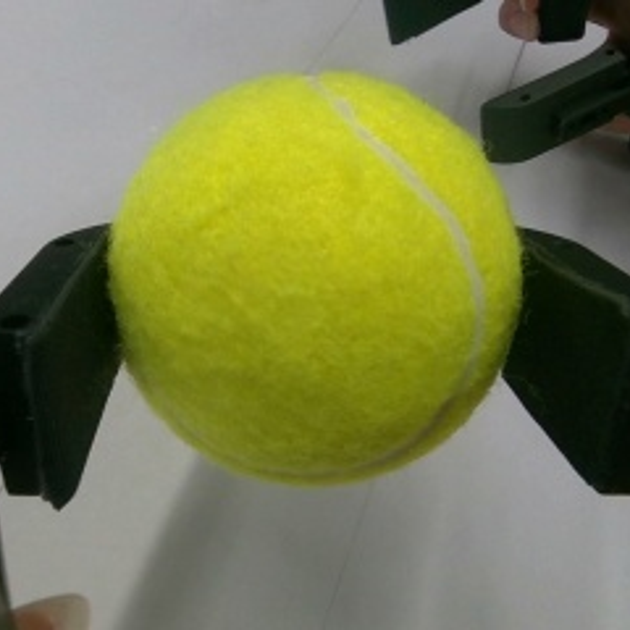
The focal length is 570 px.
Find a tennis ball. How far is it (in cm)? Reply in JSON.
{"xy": [313, 255], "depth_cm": 6.1}
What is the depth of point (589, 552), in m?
0.17
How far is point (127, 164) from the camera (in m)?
0.22
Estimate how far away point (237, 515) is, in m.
0.16
